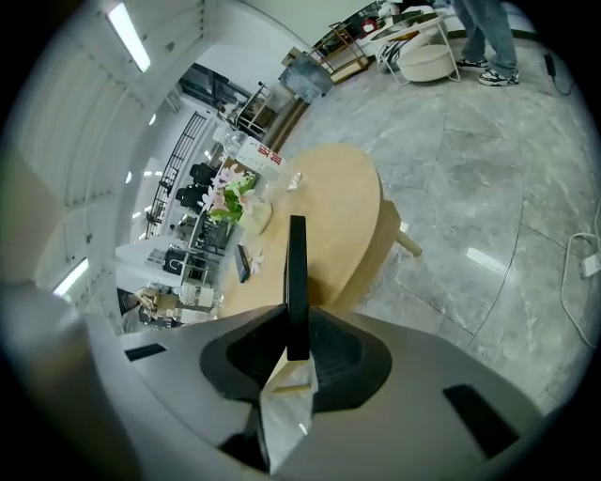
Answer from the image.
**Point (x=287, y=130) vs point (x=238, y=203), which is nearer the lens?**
point (x=238, y=203)

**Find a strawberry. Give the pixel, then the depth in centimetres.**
not in view

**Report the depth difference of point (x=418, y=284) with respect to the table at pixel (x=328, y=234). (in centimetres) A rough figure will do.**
~20cm

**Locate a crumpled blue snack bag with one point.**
can't see any crumpled blue snack bag

